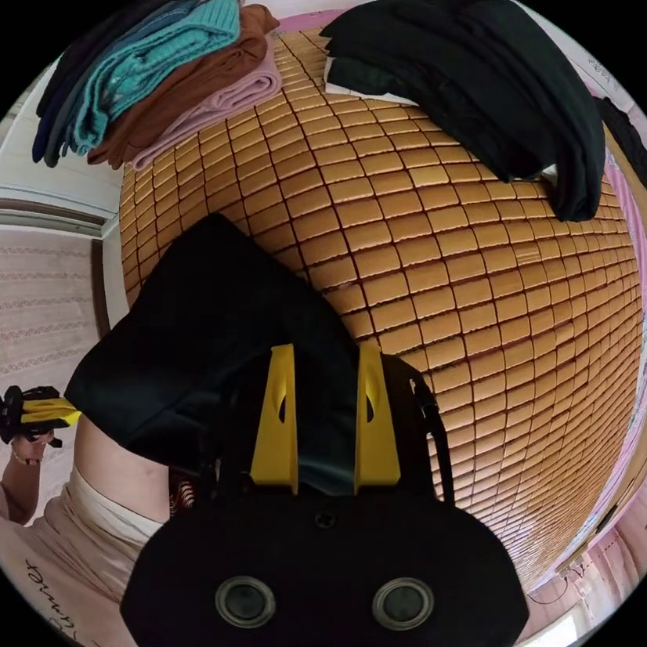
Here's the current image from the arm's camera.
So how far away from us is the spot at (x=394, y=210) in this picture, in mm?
About 155 millimeters
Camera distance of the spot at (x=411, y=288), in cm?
About 15.8 centimeters
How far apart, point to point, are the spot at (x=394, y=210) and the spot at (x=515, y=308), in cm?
About 13.3 centimeters
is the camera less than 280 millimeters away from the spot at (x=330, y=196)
Yes
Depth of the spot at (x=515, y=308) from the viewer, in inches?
About 5.9 inches
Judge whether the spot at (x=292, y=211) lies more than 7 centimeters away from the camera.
Yes
